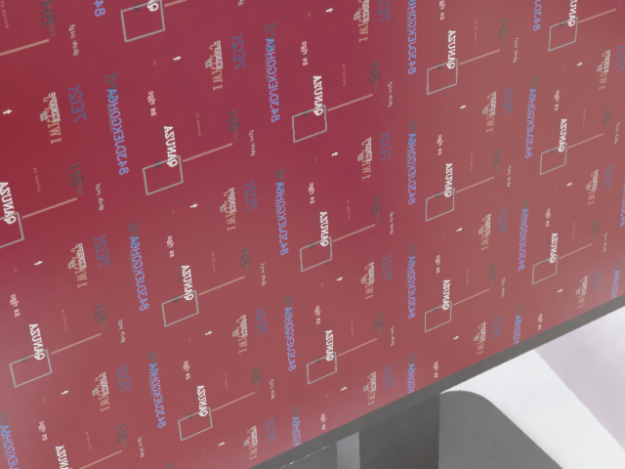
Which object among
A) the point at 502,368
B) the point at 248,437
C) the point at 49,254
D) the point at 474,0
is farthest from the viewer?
the point at 502,368

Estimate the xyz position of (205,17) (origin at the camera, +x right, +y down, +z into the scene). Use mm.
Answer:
(-43, -87, 534)

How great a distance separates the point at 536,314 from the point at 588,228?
5.7 centimetres

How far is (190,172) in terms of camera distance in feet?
1.87

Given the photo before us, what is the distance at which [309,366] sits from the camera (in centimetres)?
67.0

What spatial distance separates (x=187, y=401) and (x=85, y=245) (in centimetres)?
11.4

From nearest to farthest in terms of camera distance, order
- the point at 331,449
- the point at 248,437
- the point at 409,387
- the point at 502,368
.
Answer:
the point at 248,437
the point at 409,387
the point at 331,449
the point at 502,368

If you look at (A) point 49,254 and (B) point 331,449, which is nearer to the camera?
(A) point 49,254

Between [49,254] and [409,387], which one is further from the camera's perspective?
[409,387]

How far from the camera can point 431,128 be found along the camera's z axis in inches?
24.90

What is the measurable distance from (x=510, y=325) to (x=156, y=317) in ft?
0.76

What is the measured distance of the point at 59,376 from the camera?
0.59m

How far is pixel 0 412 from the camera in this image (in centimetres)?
57.8

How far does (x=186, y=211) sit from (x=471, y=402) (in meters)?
0.36

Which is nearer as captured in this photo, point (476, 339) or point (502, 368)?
point (476, 339)

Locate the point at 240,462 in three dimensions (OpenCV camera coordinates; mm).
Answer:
(-37, 117, 679)

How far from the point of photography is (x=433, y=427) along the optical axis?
76.8cm

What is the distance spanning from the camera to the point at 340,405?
27.48 inches

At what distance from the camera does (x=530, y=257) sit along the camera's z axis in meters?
0.72

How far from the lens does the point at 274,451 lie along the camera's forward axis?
68.9 cm

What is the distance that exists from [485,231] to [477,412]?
0.21 meters

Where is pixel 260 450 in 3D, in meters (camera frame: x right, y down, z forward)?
(-0.027, 0.111, 0.682)

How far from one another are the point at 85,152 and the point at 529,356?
0.48 m
